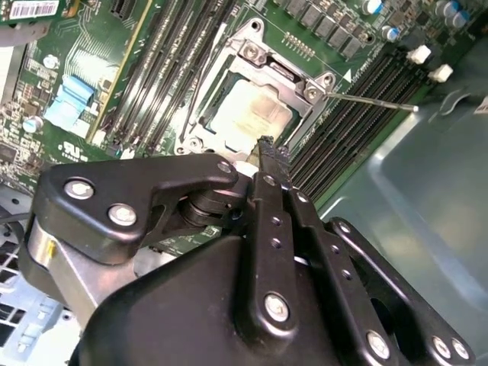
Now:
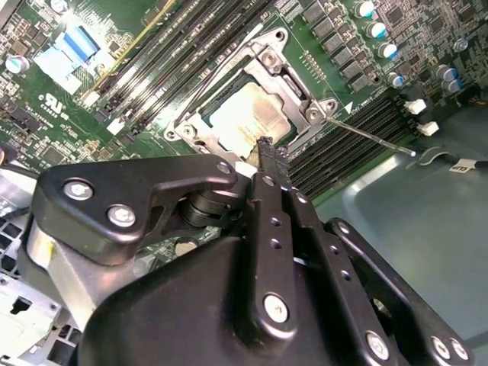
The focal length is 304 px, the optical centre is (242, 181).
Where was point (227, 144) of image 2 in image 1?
[235, 146]
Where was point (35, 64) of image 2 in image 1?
[46, 120]
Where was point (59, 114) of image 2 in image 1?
[79, 158]
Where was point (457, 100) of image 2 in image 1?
[469, 33]
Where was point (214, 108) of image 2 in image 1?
[213, 115]
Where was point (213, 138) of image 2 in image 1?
[220, 143]
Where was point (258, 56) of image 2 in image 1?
[239, 52]
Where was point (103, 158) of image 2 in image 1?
hidden
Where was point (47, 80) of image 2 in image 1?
[60, 131]
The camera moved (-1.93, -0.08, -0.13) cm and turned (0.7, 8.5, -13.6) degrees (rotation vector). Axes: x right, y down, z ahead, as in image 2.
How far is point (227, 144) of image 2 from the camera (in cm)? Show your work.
Match in image 1: (235, 146)
Lens distortion: small
With the camera's turn undone = (235, 146) rotated by (-0.7, -8.5, 13.6) degrees = (198, 143)
Disparity in x = 198 − 227 = -29 px
Pixels from centre = 198 − 242 = -44 px
Depth = (focal length × move right − pixels from centre × move ahead) / disparity = (304 × (-1.93) − (-44) × (-0.13)) / (-29) = (-586.72 − 5.72) / (-29) = -592.44 / (-29) = 20.4 cm
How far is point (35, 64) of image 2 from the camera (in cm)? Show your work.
Match in image 1: (46, 120)
Lens distortion: small
With the camera's turn undone = (46, 120) rotated by (-0.7, -8.5, 13.6) degrees = (-1, 62)
Disparity in x = -1 − 35 = -36 px
Pixels from centre = -1 − 242 = -243 px
Depth = (focal length × move right − pixels from centre × move ahead) / disparity = (304 × (-1.93) − (-243) × (-0.13)) / (-36) = (-586.72 − 31.59) / (-36) = -618.31 / (-36) = 17.2 cm
